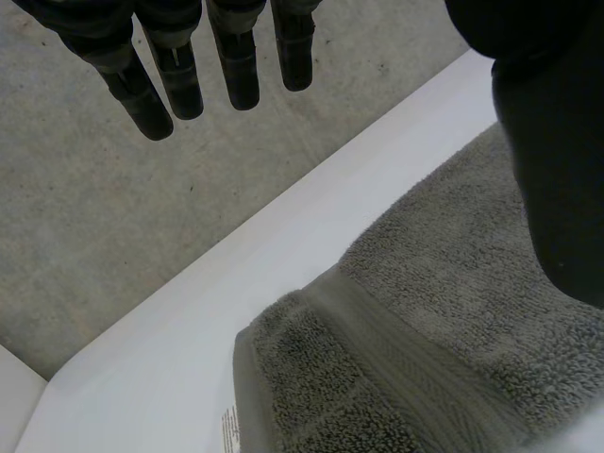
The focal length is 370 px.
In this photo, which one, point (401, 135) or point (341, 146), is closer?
point (401, 135)

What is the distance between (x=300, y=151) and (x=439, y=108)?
9.48 inches

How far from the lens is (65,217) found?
0.55m

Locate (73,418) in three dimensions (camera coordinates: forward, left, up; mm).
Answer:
(402, 252, -207)

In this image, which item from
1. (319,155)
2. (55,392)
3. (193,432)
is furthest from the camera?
(319,155)

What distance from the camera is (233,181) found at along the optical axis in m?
0.63

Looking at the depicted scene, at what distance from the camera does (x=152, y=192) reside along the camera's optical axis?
1.930 feet

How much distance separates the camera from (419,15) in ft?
2.33

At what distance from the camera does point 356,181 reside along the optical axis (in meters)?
0.50

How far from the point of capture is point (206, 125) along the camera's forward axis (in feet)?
1.97

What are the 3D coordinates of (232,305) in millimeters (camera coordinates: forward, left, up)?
(403, 76, -82)

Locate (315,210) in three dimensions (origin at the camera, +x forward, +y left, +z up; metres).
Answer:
(0.496, -0.017, 0.025)

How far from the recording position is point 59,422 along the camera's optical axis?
415 mm

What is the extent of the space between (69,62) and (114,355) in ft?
1.35

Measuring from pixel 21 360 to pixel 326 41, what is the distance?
2.338 feet

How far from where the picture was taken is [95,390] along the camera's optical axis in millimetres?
429

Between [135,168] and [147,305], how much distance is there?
214 mm

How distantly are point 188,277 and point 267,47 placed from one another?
39.9 cm

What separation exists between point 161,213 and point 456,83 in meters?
0.54

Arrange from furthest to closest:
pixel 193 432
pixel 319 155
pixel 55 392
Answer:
1. pixel 319 155
2. pixel 55 392
3. pixel 193 432

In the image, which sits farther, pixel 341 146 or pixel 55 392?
pixel 341 146

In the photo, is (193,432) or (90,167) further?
(90,167)

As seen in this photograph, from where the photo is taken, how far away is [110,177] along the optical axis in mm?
563
